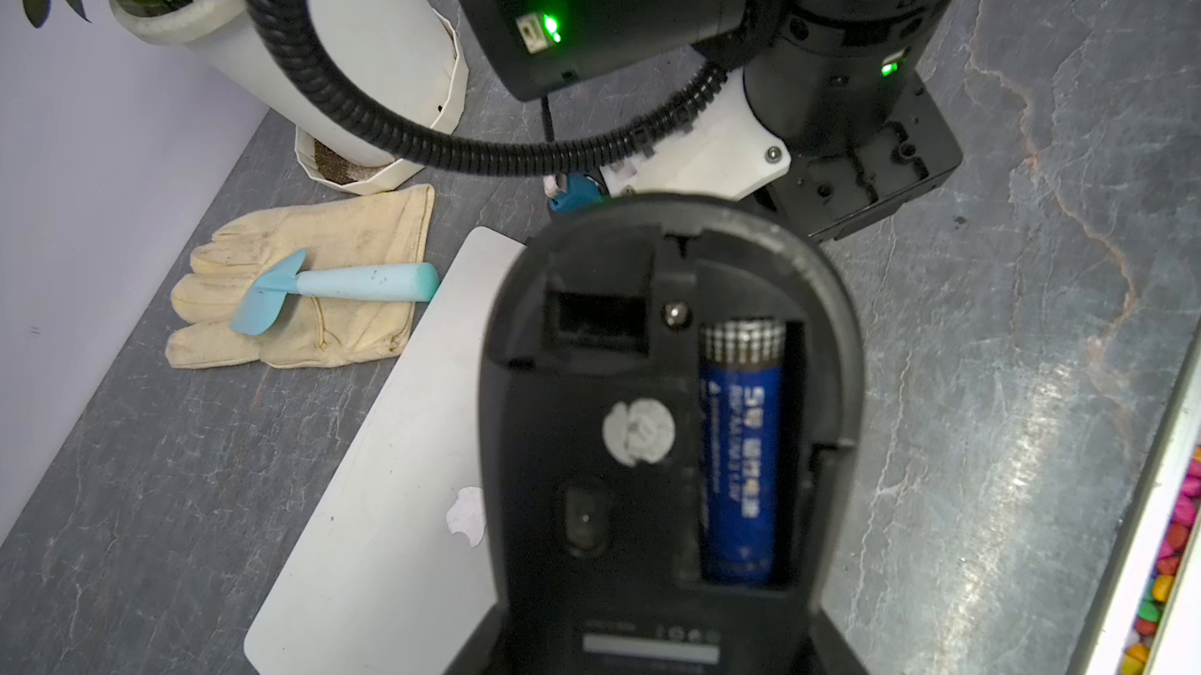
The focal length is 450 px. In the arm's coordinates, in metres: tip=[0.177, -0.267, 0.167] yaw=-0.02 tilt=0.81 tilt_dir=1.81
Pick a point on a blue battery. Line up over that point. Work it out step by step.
Blue battery: pixel (740, 346)
Where the gripper would land: (641, 626)
Error right in the picture ≈ 0.026 m
Error up in the picture ≈ 0.042 m
Picture right, in the arm's axes = (cos(yaw), sin(yaw)) = (cos(-0.02), sin(-0.02)) = (1.000, -0.020)
Picture up, in the arm's axes = (-sin(yaw), cos(yaw)) = (0.020, 1.000)
Move = error right × picture right + error up × picture up = 0.026 × (1.000, -0.020) + 0.042 × (0.020, 1.000) = (0.027, 0.041) m
Goal = tip + move = (0.177, -0.267) + (0.027, 0.041) = (0.204, -0.226) m
Distance to move = √(0.027² + 0.041²) = 0.049 m
Lined up already (within 0.02 m)? 0.049 ≥ 0.02, so no
